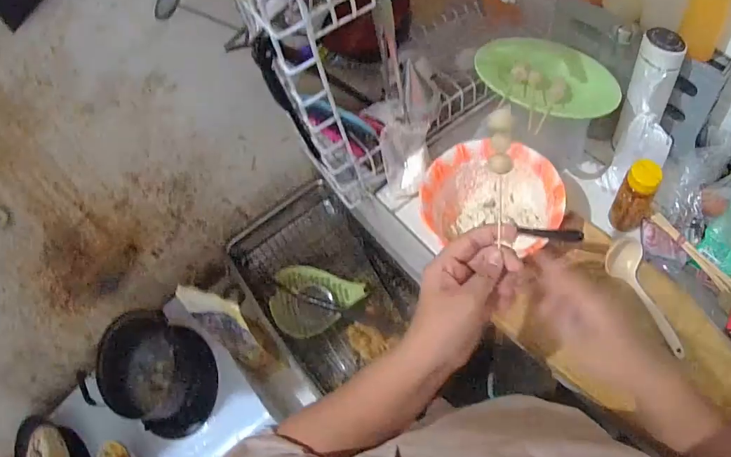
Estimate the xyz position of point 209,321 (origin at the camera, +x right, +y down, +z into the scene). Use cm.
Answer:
(-26.5, 15.5, 67.7)

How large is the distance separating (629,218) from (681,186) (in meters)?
0.113

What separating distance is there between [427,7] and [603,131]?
0.386 m

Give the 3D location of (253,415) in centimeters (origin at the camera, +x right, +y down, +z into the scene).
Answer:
(-20.0, 31.0, 66.0)

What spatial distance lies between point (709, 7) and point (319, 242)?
82.5 cm

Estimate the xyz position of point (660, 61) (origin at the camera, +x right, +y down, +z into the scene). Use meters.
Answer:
(0.363, -0.209, 0.418)

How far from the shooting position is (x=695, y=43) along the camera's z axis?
43.0cm

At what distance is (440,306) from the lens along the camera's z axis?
32.3 cm

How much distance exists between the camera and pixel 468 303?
0.321m

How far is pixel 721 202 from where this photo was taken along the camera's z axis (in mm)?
461

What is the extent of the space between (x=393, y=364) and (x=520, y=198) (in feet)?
1.176

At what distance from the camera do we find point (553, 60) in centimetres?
53.0

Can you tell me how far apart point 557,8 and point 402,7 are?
25.8 centimetres

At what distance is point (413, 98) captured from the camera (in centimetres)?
59.9

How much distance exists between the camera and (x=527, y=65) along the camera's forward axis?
0.516 metres

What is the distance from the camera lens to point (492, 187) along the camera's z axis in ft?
1.963

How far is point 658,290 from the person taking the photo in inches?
18.28

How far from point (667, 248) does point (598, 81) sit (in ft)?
0.841
